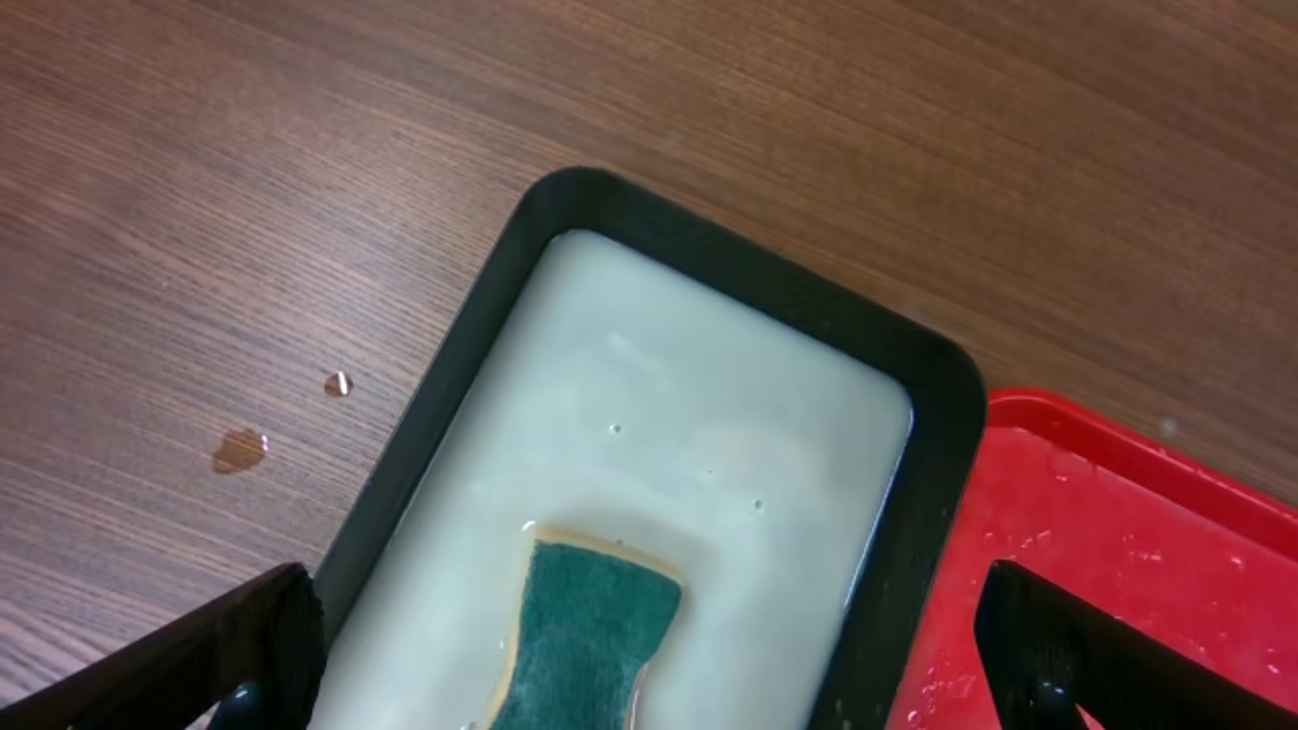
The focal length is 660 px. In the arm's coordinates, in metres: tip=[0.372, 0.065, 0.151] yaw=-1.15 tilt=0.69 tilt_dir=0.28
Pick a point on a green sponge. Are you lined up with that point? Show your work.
Green sponge: at (601, 597)
Spot straight below the gripper: (597, 548)
Gap right in the picture ≈ 0.002 m
Gap up in the picture ≈ -0.018 m
Picture right, in the arm's axes = (cos(yaw), sin(yaw)) = (cos(-1.15), sin(-1.15)) = (0.408, -0.913)
Picture up, in the arm's axes = (-sin(yaw), cos(yaw)) = (0.913, 0.408)
Move = gap right × picture right + gap up × picture up = 0.002 × (0.408, -0.913) + (-0.018) × (0.913, 0.408) = (-0.016, -0.009) m
New position = tip + move = (0.372, 0.065) + (-0.016, -0.009) = (0.356, 0.056) m
Distance to move = √((-0.016)² + (-0.009)²) = 0.018 m
Lined up (within 0.02 m)? 0.018 < 0.02, so yes
